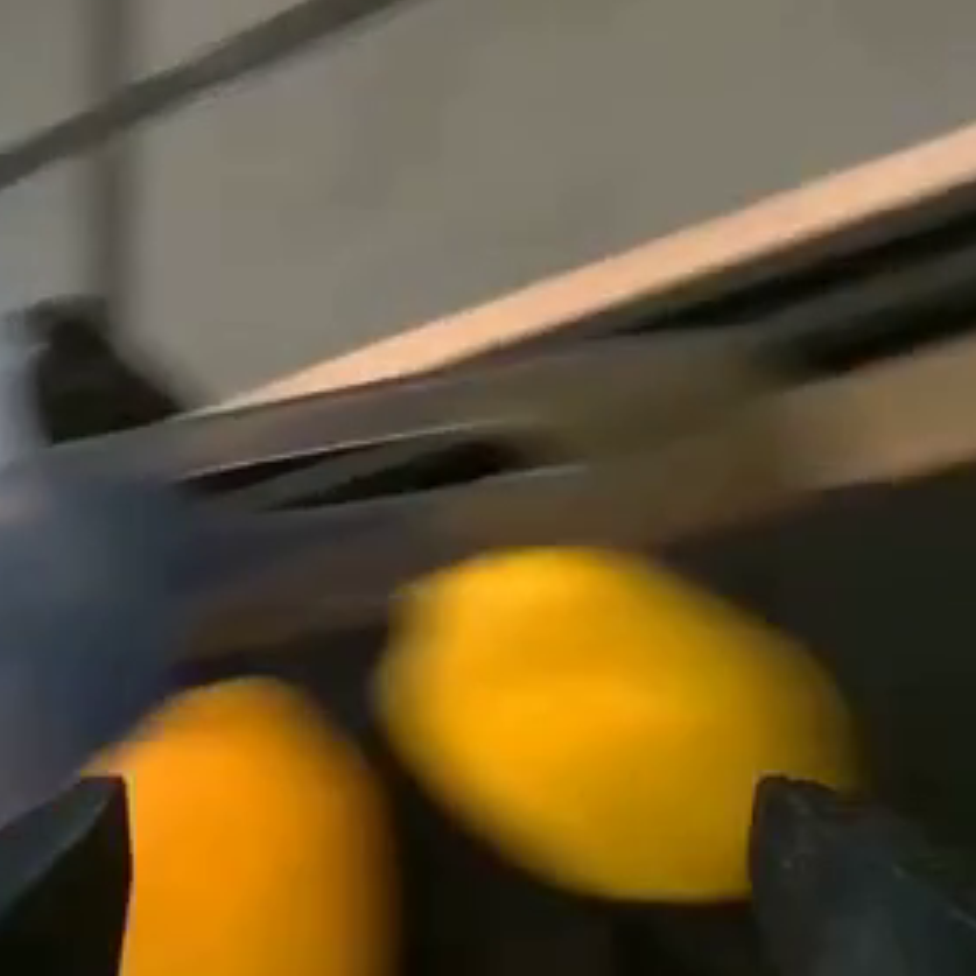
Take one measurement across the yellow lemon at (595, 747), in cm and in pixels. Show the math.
Real size ≈ 4.9 cm
Edge pixels: (531, 870), (683, 582)
Size in the image = √((683 − 531)² + (870 − 582)²) = 326 px
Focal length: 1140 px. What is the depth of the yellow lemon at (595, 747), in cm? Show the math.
Depth = focal length × real size ÷ size in the image = 1140 × 4.9 ÷ 326 = 17.1 cm
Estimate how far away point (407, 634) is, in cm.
23.0
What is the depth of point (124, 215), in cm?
153.1
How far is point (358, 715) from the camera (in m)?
0.230
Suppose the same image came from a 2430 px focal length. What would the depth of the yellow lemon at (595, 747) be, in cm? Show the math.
Depth = focal length × real size ÷ size in the image = 2430 × 4.9 ÷ 326 = 36.5 cm
